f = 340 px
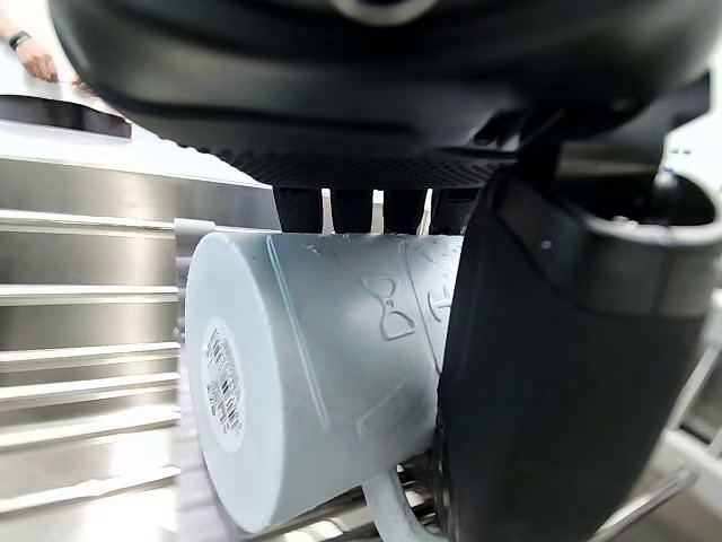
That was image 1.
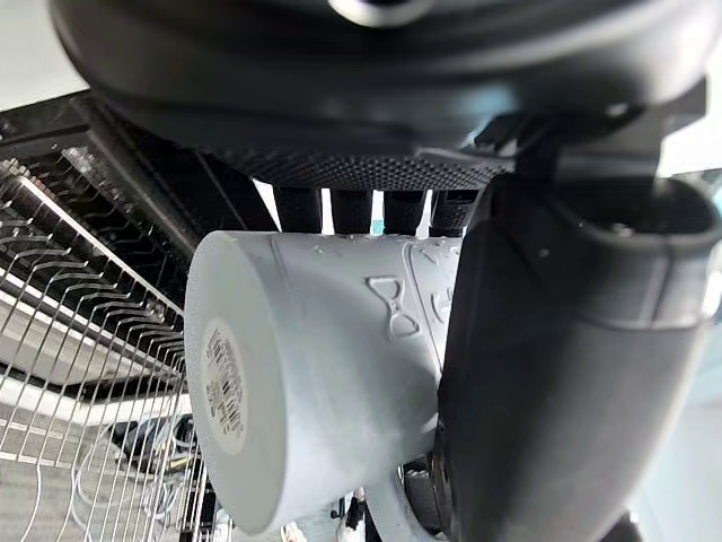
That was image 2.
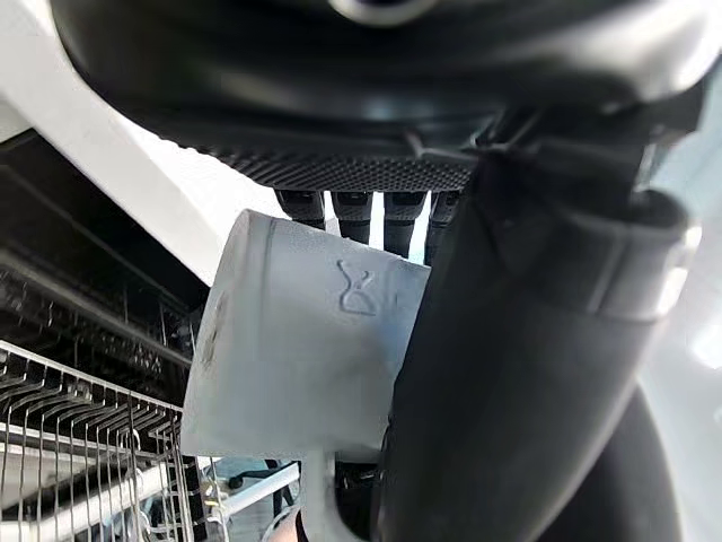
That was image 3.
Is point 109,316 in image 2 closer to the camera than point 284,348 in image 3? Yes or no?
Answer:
no
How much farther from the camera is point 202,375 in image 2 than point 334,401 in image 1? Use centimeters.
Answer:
2.5 cm
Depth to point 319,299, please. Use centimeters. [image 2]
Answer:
7.1 cm
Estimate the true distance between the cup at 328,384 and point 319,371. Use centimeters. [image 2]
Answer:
0.3 cm
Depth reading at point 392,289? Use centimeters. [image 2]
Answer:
8.0 cm
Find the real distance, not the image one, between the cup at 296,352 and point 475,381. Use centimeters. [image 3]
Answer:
4.1 cm
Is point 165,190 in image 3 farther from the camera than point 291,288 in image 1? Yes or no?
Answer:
yes
